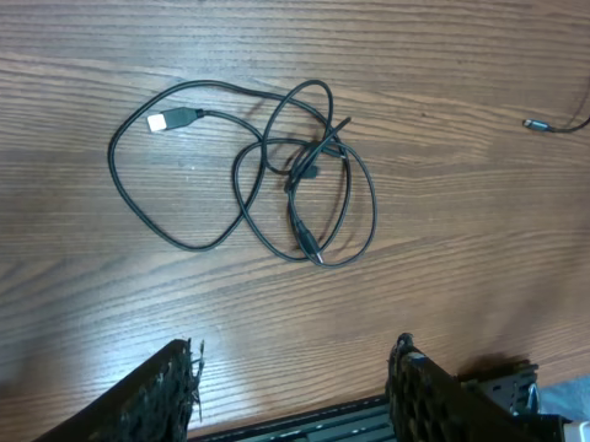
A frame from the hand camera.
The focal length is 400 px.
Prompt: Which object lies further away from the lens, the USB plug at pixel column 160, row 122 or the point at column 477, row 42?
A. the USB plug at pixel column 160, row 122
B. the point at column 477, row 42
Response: B

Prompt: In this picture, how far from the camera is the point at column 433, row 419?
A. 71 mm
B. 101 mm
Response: A

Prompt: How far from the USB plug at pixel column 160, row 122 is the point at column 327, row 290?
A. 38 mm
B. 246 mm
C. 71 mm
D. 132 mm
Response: B

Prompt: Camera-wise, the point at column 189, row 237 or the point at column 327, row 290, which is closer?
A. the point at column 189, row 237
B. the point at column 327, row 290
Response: A

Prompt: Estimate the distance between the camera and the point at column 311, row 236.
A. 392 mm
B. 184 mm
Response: A

